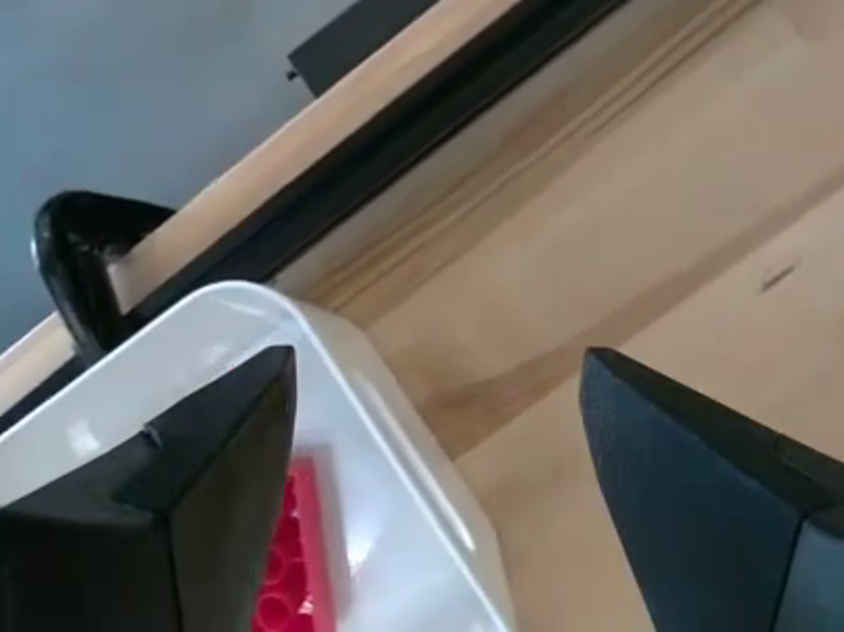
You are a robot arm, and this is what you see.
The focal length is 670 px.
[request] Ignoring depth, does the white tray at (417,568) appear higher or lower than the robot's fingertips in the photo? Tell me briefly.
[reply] The white tray at (417,568) is lower in the photo.
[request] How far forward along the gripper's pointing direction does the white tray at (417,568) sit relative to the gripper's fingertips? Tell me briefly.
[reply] Close to 9.4 cm.
